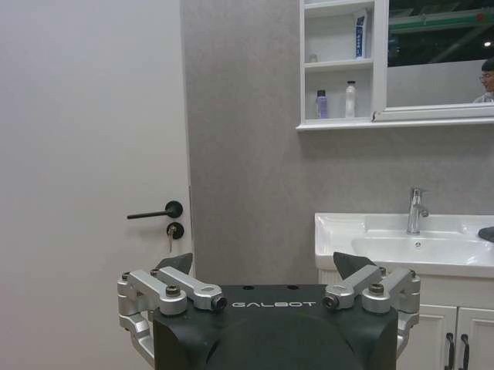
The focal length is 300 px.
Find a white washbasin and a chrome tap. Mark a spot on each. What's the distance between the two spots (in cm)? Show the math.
White washbasin: at (448, 248), depth ≈ 112.5 cm
Chrome tap: at (417, 210), depth ≈ 116.4 cm
Difference in the image plane ≈ 17.1 cm
Depth difference = 116.4 - 112.5 = 3.9 cm
Distance = sqrt(difference in the image plane^2 + depth difference^2) = sqrt(17.1^2 + 3.9^2) = 17.5 cm
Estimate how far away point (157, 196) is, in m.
0.867
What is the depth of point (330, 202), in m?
1.314
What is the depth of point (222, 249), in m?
1.447
